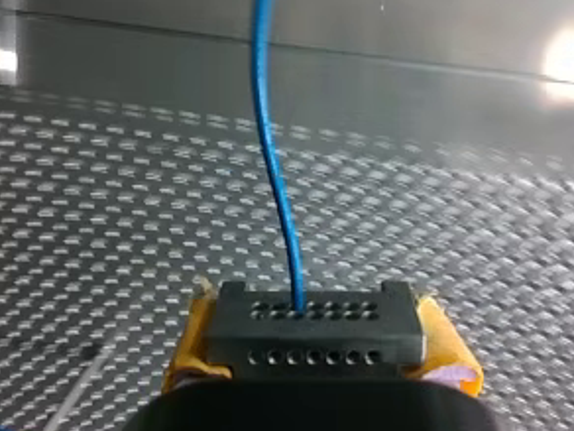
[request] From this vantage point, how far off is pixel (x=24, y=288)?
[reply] 48.0 centimeters, roughly.
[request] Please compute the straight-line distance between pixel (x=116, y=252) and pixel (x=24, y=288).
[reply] It's about 8.5 centimeters.
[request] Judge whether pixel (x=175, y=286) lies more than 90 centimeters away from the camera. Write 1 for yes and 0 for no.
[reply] 0
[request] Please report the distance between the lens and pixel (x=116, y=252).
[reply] It's about 46.2 centimeters away.
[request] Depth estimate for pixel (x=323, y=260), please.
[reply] Around 44.8 centimeters.
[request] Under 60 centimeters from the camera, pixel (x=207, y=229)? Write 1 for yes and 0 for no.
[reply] 1
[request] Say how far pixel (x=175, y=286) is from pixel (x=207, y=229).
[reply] Somewhere around 5.6 centimeters.
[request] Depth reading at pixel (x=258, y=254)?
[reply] 45.2 centimeters or so.
